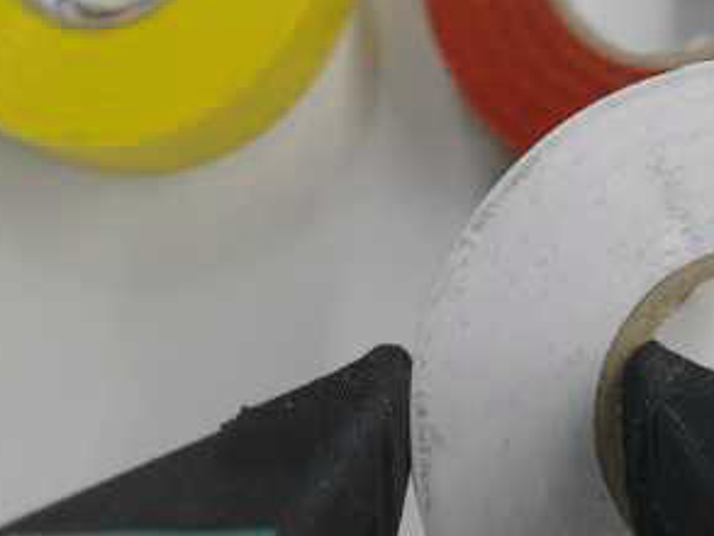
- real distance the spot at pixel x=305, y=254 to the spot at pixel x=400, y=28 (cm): 4.1
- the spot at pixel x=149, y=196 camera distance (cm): 26.9
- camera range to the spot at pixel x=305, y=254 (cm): 25.9
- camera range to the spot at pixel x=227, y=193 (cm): 26.6
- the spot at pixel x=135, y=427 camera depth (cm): 26.3
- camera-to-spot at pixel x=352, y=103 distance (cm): 26.3
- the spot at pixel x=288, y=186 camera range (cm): 26.3
